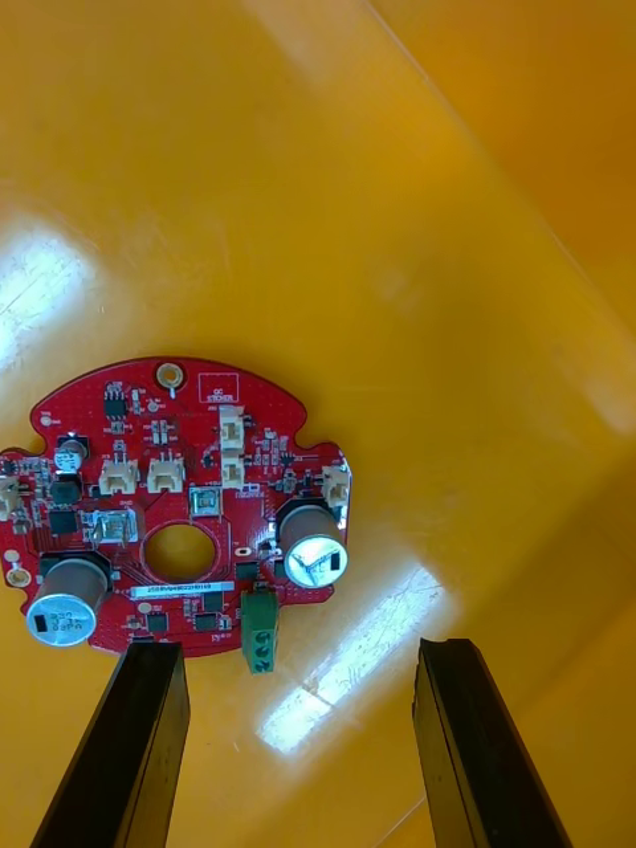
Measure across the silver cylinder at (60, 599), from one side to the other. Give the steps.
Physical size ≈ 1.5 cm
Edge pixels: (40, 589), (96, 617)
Size in the image = √((96 - 40)² + (617 - 589)²) = 63 px
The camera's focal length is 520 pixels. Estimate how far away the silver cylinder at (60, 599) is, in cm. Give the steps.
Distance = focal length · physical size / size in the image = 520 · 1.5 / 63 = 12.4 cm
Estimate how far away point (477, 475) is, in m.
0.158
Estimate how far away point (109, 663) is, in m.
0.152
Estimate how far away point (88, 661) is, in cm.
15.1
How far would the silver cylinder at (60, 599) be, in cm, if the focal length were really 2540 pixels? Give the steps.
Distance = focal length · physical size / size in the image = 2540 · 1.5 / 63 = 60.5 cm
